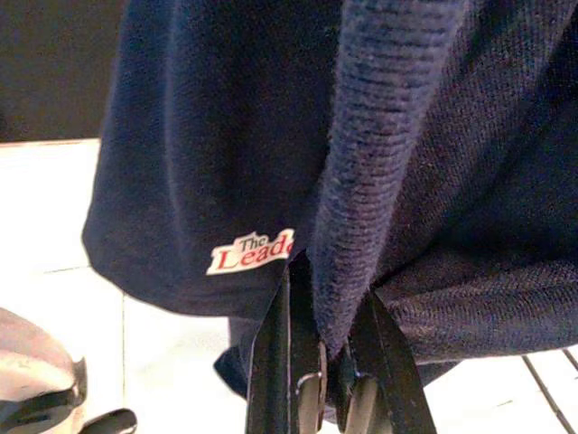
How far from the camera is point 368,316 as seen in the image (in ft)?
0.25

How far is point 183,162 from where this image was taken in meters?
0.10

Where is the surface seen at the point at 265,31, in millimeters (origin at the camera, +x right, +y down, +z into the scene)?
(-5, -37, 76)

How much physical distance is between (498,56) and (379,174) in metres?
0.04

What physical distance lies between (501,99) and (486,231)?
0.126ft

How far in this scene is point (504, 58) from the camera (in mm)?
75

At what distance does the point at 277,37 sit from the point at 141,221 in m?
0.09

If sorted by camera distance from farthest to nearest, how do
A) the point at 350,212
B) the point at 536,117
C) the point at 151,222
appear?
the point at 151,222 → the point at 536,117 → the point at 350,212

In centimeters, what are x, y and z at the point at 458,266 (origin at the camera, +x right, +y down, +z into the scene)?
(4.7, 1.5, 10.1)

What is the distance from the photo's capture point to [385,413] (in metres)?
0.06

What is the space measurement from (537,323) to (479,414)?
0.84m

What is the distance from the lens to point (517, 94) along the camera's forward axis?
0.261 ft

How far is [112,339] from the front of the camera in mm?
765

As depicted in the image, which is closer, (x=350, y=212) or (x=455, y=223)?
(x=350, y=212)

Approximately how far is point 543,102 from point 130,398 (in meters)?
0.82

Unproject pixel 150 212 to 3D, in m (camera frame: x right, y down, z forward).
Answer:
(-0.051, 0.001, 0.134)

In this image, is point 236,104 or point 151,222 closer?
point 236,104

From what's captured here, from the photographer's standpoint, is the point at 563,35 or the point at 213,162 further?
the point at 213,162

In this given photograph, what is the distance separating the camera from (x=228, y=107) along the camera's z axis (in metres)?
0.09

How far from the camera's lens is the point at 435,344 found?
93 mm

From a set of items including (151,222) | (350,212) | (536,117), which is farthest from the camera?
(151,222)

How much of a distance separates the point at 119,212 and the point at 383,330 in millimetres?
109

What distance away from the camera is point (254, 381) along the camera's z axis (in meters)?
0.07
